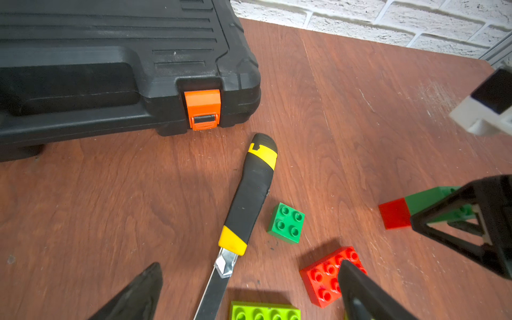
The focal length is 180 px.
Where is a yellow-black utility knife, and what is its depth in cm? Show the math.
Location: (253, 188)
Endpoints: (224, 225), (250, 234)
Size in the image = sqrt((250 - 224)^2 + (234 - 225)^2) = 28 px
Actual size: about 2.9 cm
Depth = focal length * actual size / size in the image = 180 * 2.9 / 28 = 18.6 cm
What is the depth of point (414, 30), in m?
0.451
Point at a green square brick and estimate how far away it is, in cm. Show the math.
Location: (287, 221)
Endpoints: (271, 218), (302, 228)
Size in the image = sqrt((302 - 271)^2 + (228 - 218)^2) = 33 px
Actual size: about 3.5 cm
Depth = focal length * actual size / size in the image = 180 * 3.5 / 33 = 19.1 cm
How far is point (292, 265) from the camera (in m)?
0.198
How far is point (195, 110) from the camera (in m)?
0.193
